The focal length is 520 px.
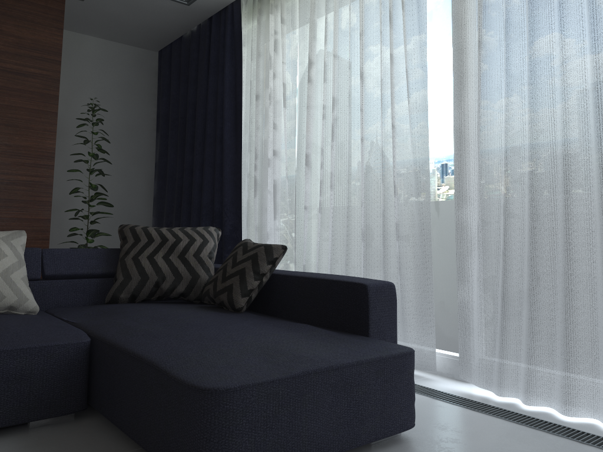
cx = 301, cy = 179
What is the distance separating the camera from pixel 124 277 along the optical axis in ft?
9.07

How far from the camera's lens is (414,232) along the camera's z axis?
273cm

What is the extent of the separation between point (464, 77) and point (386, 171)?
67cm

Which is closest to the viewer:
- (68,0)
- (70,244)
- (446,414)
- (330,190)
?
(446,414)

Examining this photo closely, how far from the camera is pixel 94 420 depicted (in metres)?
1.90

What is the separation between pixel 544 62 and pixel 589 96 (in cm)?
23

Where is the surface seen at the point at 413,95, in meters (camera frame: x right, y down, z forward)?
(0.59, -0.45, 2.77)

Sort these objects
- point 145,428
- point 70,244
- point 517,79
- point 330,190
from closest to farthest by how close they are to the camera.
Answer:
point 145,428
point 517,79
point 330,190
point 70,244

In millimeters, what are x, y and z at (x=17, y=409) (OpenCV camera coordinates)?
(-960, 777, 1758)

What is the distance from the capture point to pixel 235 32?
417cm

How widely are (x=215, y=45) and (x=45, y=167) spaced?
1.68 metres

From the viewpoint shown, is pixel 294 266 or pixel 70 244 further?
pixel 70 244

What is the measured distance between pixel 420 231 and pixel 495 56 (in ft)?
3.02

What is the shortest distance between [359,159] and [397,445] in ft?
5.63

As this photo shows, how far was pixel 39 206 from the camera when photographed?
11.7ft

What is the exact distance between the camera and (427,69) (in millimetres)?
2851

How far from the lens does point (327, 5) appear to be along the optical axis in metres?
3.39

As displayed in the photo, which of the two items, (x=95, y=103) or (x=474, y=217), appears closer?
(x=474, y=217)

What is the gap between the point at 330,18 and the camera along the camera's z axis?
3389 millimetres

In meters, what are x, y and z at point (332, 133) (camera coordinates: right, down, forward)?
(0.19, -0.29, 3.20)

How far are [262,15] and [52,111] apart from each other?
168 centimetres

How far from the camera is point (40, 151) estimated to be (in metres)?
3.61

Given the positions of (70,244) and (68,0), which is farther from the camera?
(70,244)
